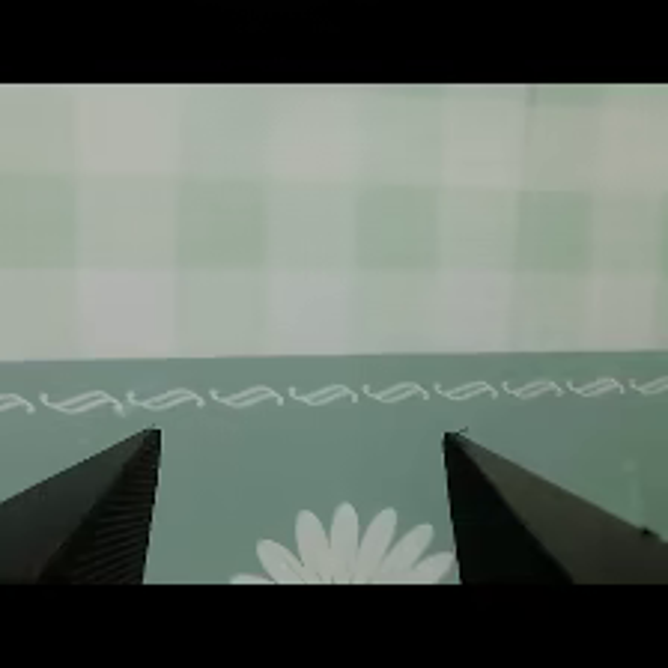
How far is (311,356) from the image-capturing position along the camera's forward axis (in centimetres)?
31.7

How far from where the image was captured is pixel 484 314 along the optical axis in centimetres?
33.3

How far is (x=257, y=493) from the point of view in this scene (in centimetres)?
32.0

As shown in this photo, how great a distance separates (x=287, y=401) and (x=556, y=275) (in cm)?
14.0

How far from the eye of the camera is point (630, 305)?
1.144 ft

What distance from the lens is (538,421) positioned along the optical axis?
347 millimetres

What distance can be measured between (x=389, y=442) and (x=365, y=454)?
1.2cm

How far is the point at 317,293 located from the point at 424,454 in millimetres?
92

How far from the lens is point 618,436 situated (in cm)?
35.8

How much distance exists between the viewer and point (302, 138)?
11.94 inches

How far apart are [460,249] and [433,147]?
47 millimetres

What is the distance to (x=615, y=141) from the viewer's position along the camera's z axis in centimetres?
33.4

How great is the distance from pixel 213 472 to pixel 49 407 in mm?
74

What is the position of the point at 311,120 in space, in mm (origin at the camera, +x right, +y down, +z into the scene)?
(0, -95, 303)

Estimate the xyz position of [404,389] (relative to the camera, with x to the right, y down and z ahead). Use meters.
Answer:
(0.043, 0.020, 0.329)

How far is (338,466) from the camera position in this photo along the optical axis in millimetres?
327

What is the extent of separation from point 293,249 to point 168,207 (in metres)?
0.055

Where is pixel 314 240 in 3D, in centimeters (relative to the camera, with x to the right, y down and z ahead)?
(0.1, -4.6, 31.0)
